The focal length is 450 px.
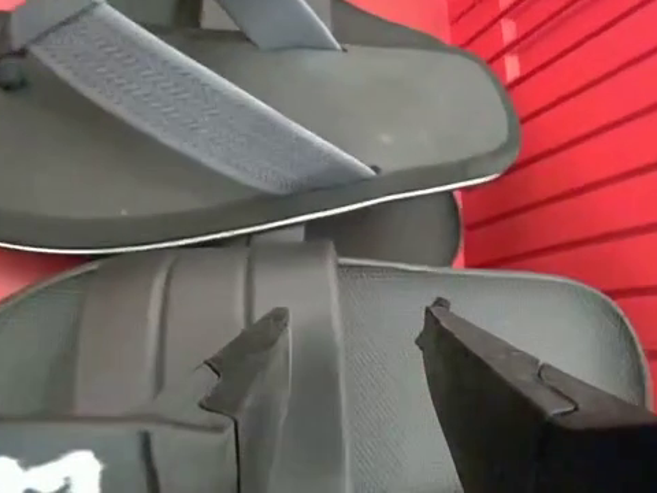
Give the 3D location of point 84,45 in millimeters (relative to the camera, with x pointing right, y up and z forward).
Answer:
(-81, 67, 142)

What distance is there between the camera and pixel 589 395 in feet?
0.208

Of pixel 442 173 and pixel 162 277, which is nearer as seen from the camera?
pixel 162 277

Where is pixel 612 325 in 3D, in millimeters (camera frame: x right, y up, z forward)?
(121, -34, 191)

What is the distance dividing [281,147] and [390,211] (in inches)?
4.76

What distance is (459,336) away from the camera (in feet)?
0.281

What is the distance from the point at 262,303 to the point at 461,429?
0.065 m

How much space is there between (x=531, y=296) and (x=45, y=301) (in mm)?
184

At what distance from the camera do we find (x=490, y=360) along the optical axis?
75 mm

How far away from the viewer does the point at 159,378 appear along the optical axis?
0.392 feet

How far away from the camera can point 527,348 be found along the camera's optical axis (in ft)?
0.584

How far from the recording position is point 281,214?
176 millimetres

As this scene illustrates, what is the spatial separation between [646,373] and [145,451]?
8.51 inches

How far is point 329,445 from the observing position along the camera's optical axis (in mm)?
115

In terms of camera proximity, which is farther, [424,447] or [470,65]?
[470,65]

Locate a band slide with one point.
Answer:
[148, 344]

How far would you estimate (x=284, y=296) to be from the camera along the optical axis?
0.128 metres

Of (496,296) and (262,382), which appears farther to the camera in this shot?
(496,296)
